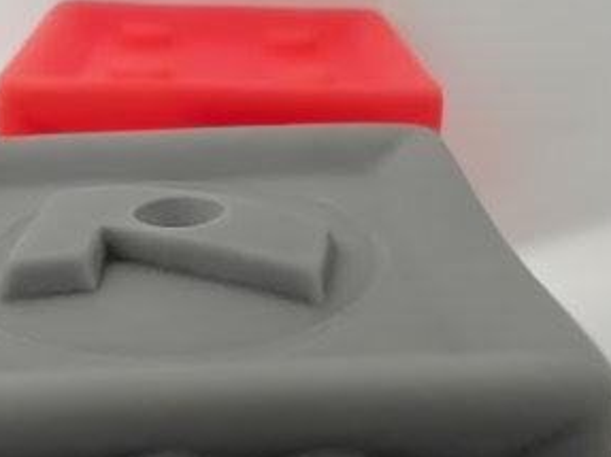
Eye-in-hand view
**Question:** the camera and point (426, 24) less than 7 cm apart?
[a] Yes
[b] No
**Answer:** [b]

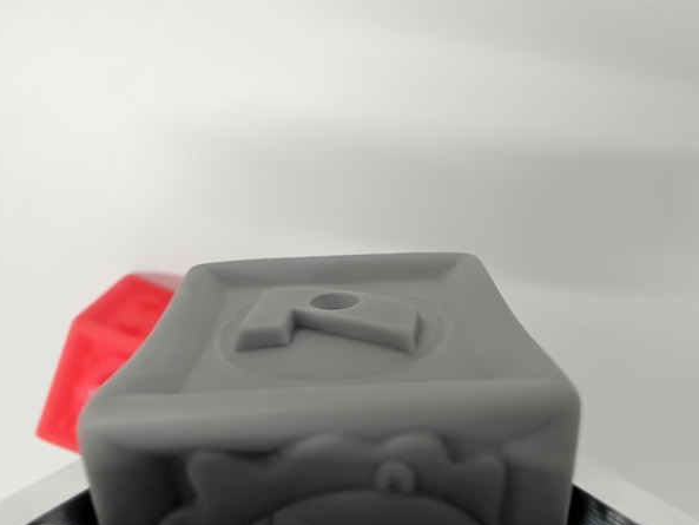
**Question:** the camera and point (186, 69) less than 37 cm apart?
[a] No
[b] Yes
**Answer:** [b]

